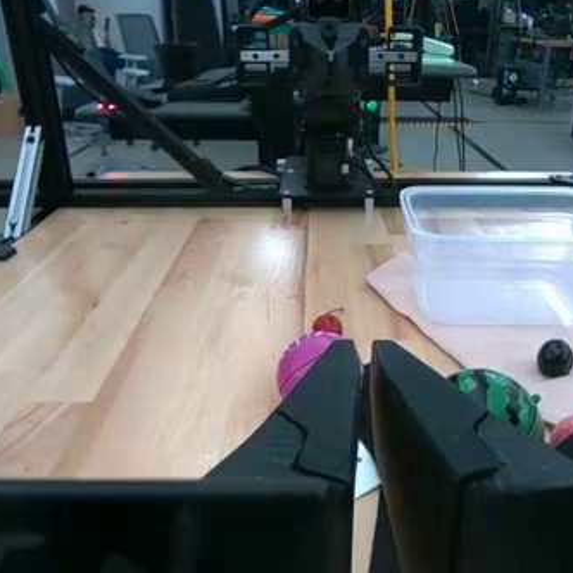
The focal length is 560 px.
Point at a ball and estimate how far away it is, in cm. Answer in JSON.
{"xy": [491, 389], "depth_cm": 29.5}
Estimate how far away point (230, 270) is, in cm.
56.9
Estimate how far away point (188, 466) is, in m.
0.325
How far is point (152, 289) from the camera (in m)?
0.534
